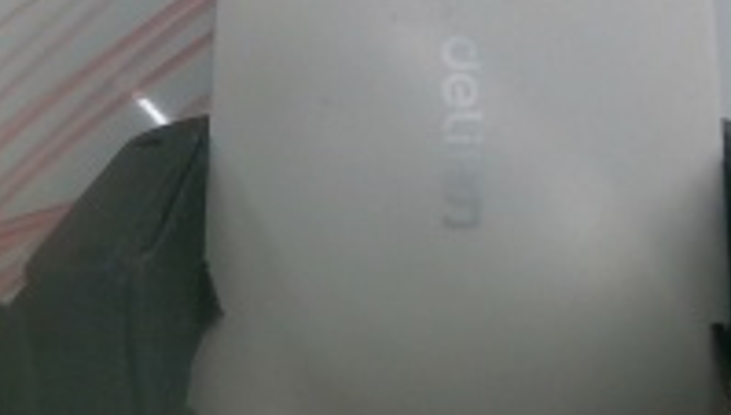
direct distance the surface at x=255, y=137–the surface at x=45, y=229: 5 centimetres
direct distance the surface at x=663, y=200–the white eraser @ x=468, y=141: 2 centimetres
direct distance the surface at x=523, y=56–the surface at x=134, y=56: 7 centimetres
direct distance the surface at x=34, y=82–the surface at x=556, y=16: 9 centimetres
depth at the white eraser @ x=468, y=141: 9 centimetres
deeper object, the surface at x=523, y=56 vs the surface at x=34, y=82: the surface at x=34, y=82
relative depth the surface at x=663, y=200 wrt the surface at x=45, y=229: -4 centimetres
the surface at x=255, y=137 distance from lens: 9 centimetres
